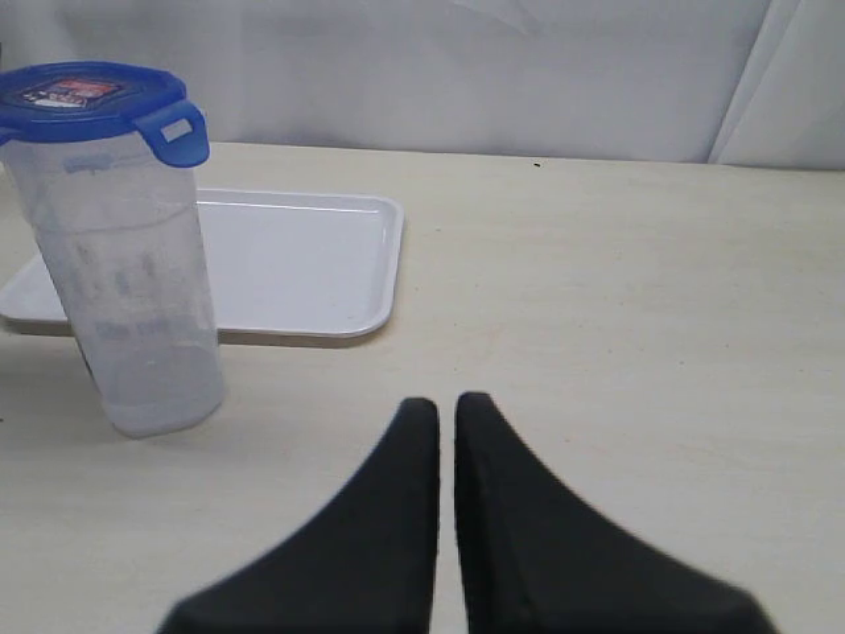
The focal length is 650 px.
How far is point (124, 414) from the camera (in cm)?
35.5
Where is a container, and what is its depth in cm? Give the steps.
Position in the image: (134, 291)
Endpoints: (99, 62), (120, 430)
Span in pixels = √((120 - 99)² + (430 - 62)²) = 369 px
Physical span ≈ 19.3 cm
Distance from the camera = focal length × physical span / span in pixels = 650 × 19.3 / 369 = 34.0 cm
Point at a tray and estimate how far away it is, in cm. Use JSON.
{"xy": [297, 263], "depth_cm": 52.1}
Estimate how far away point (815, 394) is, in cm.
42.4
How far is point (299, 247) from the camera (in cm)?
54.1
